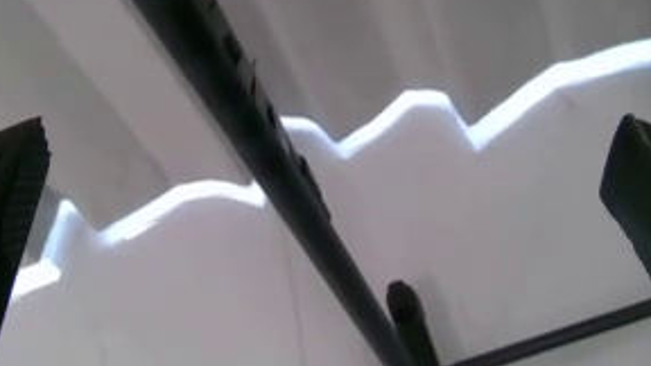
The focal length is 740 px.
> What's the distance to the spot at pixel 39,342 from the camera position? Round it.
roughly 1.02 m
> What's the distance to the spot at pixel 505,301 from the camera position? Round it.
roughly 0.88 m
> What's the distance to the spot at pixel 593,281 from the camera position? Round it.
roughly 0.87 m
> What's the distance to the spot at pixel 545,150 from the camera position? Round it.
roughly 0.97 m
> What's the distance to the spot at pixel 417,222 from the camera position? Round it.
roughly 0.97 m
